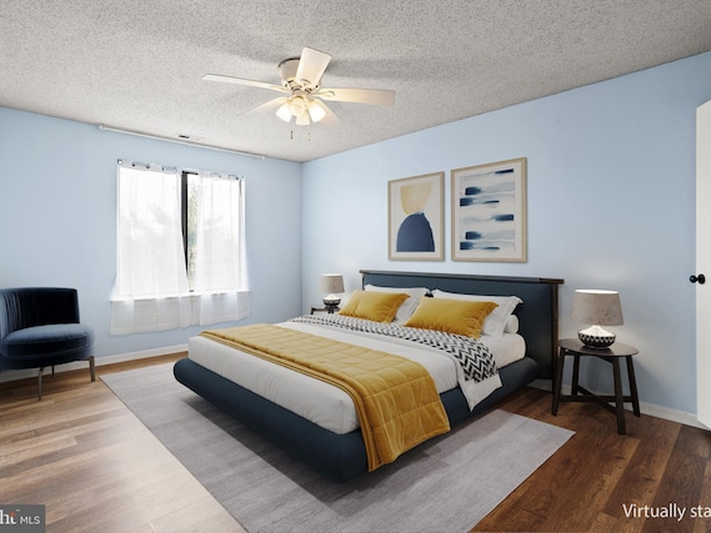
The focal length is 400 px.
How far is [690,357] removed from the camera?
2.81 m

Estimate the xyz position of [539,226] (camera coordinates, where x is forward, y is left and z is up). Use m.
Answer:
(3.60, -1.67, 0.36)

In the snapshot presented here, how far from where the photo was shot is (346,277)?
5.49m

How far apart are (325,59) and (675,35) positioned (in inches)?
87.8

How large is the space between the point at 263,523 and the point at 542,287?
283cm

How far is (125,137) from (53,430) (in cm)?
317

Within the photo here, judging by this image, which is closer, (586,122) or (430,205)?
(586,122)

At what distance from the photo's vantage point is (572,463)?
2.30 m

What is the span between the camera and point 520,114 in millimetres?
3683

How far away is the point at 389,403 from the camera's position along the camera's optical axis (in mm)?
2159

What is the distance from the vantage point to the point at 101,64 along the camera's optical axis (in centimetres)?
291

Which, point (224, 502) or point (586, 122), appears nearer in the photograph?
point (224, 502)

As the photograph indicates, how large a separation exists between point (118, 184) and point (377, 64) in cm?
327

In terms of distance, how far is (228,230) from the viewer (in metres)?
5.37

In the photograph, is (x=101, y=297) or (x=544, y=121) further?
(x=101, y=297)

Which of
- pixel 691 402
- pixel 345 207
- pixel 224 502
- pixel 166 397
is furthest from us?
pixel 345 207

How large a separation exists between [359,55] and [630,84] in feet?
6.96

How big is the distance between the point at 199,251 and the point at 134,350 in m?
1.39

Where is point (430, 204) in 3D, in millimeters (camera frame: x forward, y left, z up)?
(4411, -837, 697)

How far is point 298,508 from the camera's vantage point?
6.29ft

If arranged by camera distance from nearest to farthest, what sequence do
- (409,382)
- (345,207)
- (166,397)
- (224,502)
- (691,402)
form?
(224,502)
(409,382)
(691,402)
(166,397)
(345,207)

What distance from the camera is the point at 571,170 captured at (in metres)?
3.38

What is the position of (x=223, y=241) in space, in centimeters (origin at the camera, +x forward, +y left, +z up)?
(533, 177, 34)
